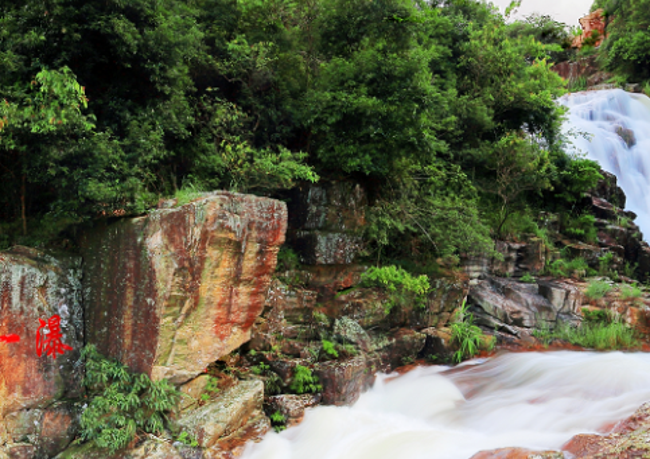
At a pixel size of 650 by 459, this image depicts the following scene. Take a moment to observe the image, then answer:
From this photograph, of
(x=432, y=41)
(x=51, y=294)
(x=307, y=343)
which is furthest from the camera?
(x=432, y=41)

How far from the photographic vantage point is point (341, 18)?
10.4 metres

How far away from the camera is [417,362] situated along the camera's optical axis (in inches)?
391

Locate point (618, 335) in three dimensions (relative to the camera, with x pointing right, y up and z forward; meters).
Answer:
(5.03, -1.89, 10.66)

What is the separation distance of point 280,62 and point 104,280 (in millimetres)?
5047

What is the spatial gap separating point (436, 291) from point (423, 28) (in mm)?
5705

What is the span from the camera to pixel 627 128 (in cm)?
1876

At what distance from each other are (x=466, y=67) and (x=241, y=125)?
6.87 meters

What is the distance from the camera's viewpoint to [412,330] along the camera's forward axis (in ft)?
33.1

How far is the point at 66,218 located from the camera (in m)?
7.55

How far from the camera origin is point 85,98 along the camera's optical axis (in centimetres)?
691

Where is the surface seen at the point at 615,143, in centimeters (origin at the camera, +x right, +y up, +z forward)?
(825, 243, 1808)

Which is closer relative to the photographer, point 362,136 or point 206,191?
point 206,191

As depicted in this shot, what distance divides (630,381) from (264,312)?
17.2ft

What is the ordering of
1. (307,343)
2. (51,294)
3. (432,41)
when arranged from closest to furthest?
(51,294), (307,343), (432,41)

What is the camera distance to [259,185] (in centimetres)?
899

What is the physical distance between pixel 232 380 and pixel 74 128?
3978 mm

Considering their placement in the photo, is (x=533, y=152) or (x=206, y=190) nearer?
(x=206, y=190)

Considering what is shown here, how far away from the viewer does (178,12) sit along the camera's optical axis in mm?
8477

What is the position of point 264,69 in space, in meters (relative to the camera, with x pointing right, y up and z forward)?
(-1.09, 2.68, 9.76)

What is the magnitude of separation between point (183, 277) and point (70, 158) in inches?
83.4

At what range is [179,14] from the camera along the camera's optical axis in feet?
27.9

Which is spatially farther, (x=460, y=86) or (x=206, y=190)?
(x=460, y=86)
